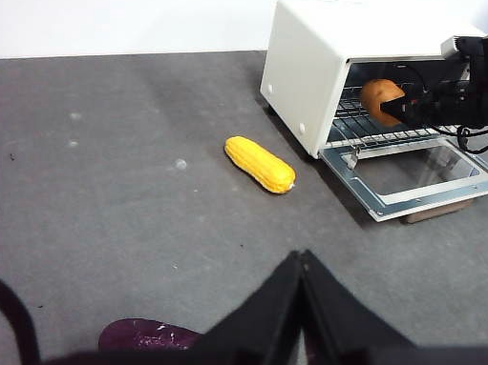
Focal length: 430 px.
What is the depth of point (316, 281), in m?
0.105
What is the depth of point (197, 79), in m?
0.821
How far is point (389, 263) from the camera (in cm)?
57.2
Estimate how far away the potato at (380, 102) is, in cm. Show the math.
True size ≈ 6.6 cm
Opposite edges: (378, 120), (385, 79)
Size in the image = √((385 - 378)² + (120 - 79)²) = 42 px
Depth = focal length × true size / size in the image = 430 × 6.6 / 42 = 67.6 cm
